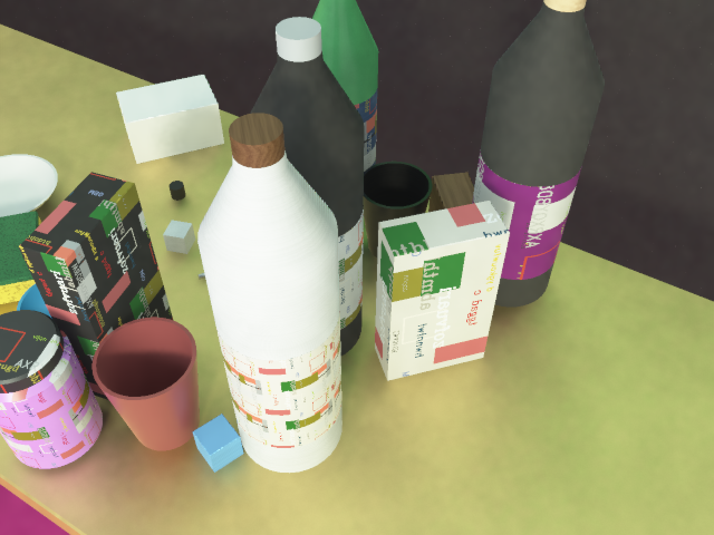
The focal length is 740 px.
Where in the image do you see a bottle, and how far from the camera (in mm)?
(538, 142), 581 mm

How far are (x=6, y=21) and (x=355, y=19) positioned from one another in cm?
137.6

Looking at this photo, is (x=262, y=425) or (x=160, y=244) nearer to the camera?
(x=262, y=425)

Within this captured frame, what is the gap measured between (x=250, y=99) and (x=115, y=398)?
0.98 meters

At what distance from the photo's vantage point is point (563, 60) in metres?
0.55

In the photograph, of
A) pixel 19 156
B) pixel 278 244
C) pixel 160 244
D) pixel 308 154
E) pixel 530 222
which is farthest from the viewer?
pixel 19 156

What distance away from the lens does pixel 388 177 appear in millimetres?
757

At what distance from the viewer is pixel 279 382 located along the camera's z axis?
51.0cm

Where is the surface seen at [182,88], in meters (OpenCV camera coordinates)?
(-0.209, -0.215, 0.883)

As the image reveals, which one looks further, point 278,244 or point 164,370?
point 164,370

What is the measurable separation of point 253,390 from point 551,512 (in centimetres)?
25.7

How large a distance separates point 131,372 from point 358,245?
217 mm

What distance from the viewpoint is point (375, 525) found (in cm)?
57.3

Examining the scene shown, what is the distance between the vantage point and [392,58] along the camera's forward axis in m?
1.18

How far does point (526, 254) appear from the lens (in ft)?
2.21

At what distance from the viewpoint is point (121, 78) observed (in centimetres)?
100.5

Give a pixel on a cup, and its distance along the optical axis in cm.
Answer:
(393, 192), 76.9 cm

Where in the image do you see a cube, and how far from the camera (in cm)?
[179,236], 76.0 cm

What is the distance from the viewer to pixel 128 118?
0.84 metres

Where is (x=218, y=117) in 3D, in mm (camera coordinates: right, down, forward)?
(-165, -178, 876)
